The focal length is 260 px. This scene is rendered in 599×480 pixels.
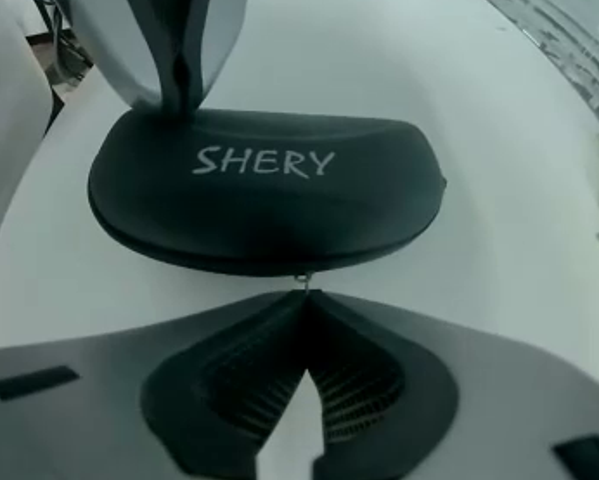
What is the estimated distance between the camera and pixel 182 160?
84mm

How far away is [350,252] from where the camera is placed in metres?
0.110

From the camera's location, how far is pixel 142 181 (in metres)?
0.081

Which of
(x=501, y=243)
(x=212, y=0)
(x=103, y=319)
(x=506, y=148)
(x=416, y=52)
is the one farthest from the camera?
(x=416, y=52)

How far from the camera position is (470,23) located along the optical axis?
0.255 m

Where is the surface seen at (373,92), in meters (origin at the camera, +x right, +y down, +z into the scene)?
(0.060, -0.116, 0.182)

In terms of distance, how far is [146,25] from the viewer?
6.1 cm

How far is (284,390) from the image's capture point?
10.9 centimetres

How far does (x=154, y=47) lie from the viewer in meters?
0.066

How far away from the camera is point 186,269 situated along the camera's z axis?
0.129 metres

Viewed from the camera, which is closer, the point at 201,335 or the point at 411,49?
the point at 201,335

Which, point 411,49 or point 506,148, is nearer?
point 506,148

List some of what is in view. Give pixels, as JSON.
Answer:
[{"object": "black glasses case", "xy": [265, 184]}]

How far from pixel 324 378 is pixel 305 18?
31.0 centimetres

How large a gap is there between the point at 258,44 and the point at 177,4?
0.484 ft

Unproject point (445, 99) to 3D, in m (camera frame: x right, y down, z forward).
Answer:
(0.130, -0.115, 0.186)

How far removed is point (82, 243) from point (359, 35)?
296 mm

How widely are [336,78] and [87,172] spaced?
198 mm
